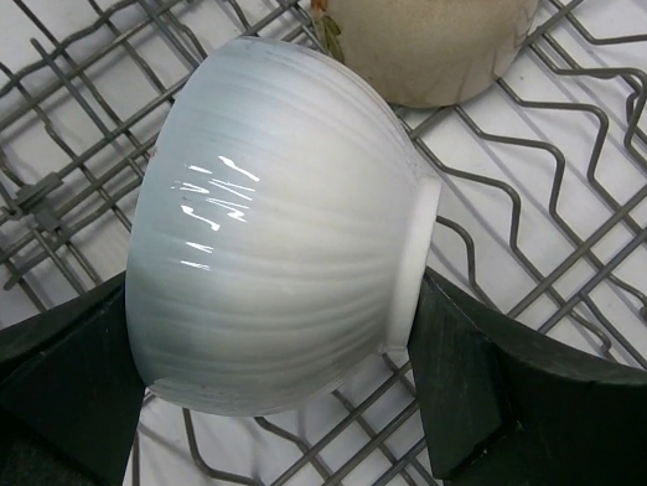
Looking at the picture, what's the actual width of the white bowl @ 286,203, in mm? 71
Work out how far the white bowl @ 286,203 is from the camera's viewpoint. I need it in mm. 108
